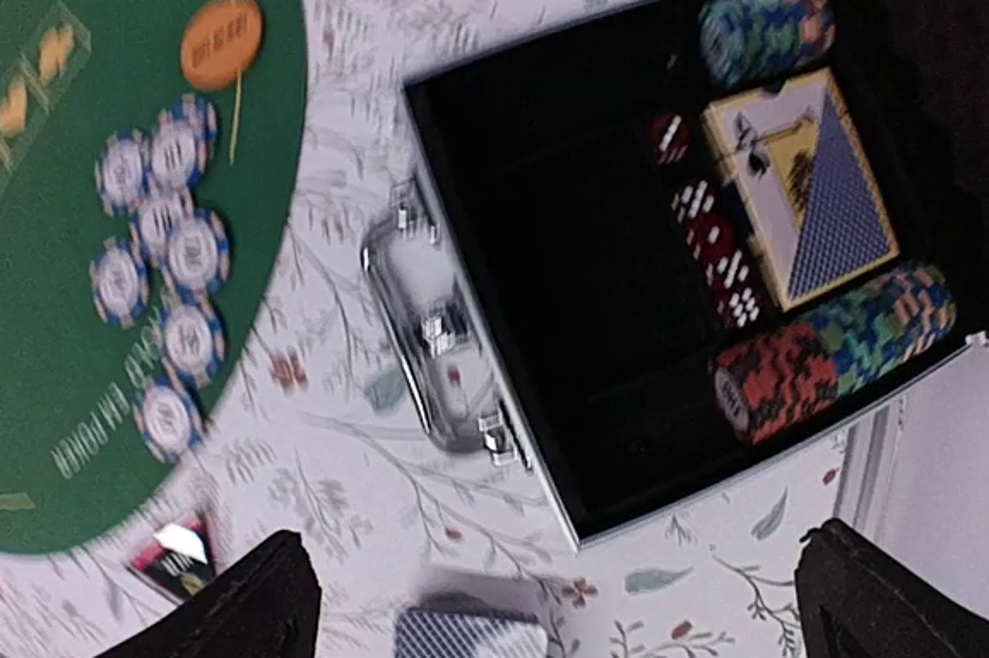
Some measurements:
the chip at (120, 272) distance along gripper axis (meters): 0.153
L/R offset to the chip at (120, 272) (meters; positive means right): -0.217
